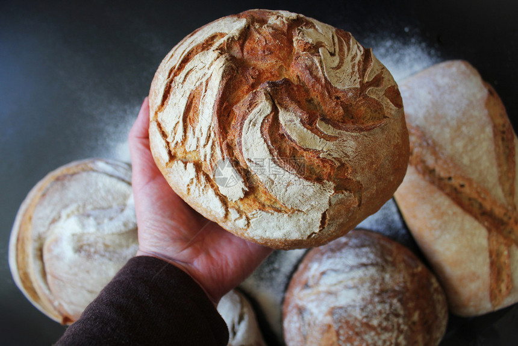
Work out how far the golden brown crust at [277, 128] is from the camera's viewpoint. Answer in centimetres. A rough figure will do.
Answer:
29 centimetres.
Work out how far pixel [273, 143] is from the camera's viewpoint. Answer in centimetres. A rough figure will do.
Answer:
29 centimetres.
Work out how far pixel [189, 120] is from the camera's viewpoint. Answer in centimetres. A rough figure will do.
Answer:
31 centimetres.
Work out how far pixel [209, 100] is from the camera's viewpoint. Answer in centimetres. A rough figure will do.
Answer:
30 centimetres.
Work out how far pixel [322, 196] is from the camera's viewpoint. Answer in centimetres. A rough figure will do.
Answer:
30 centimetres.
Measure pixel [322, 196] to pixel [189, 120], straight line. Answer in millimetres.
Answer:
129 millimetres.
